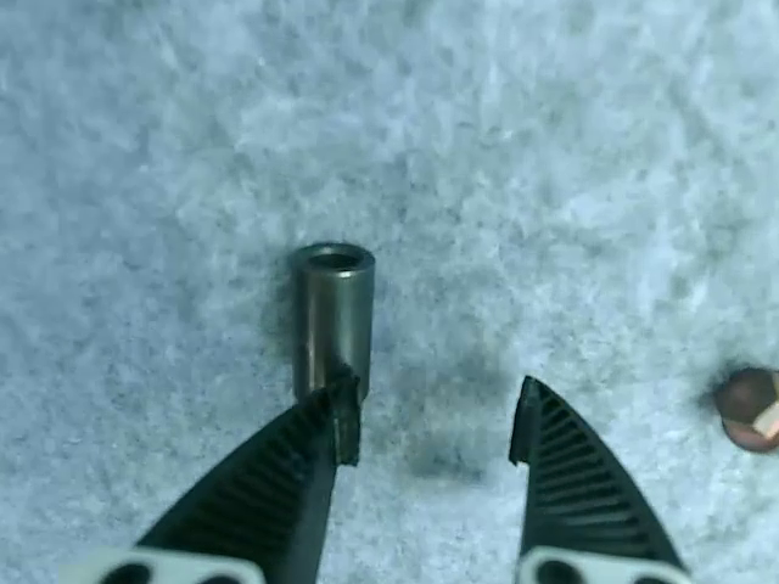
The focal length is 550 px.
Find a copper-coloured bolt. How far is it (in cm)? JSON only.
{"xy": [749, 408], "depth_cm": 12.4}
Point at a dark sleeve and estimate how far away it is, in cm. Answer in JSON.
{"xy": [332, 316], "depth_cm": 11.6}
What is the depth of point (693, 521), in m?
0.153
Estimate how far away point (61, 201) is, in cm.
12.2
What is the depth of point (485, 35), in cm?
10.4
